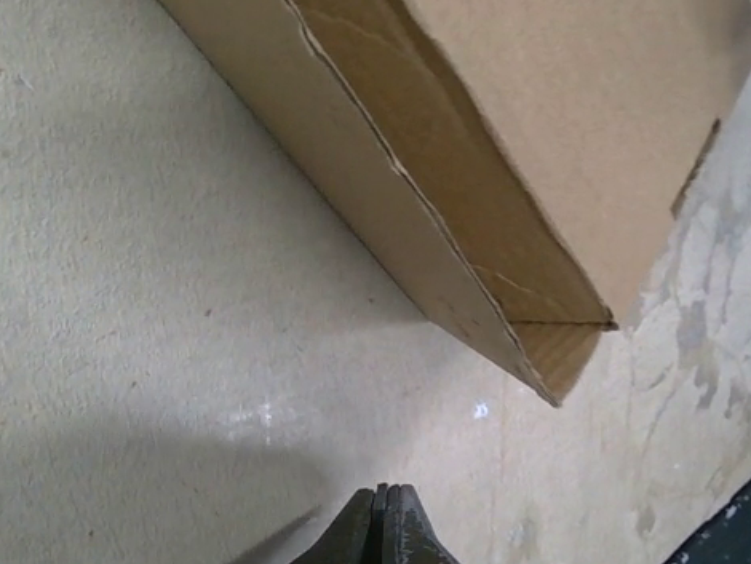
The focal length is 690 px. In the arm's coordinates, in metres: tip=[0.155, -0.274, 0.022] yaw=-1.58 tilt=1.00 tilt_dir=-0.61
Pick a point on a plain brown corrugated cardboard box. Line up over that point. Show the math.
Plain brown corrugated cardboard box: at (494, 120)
Spot straight below the gripper: (342, 483)
Error right in the picture ≈ -0.012 m (measured in the arm's xy plane; from this camera angle, the point appears right of the landing spot)
Error up in the picture ≈ 0.068 m
Picture right, in the arm's axes = (cos(yaw), sin(yaw)) = (cos(-1.58), sin(-1.58)) = (-0.009, -1.000)
Picture up, in the arm's axes = (-sin(yaw), cos(yaw)) = (1.000, -0.009)
Move = error right × picture right + error up × picture up = -0.012 × (-0.009, -1.000) + 0.068 × (1.000, -0.009) = (0.068, 0.011) m
New position = tip + move = (0.155, -0.274) + (0.068, 0.011) = (0.223, -0.263) m
Length of the move = √(0.068² + 0.011²) = 0.069 m
Already lined up (within 0.02 m)? 0.069 ≥ 0.02, so no
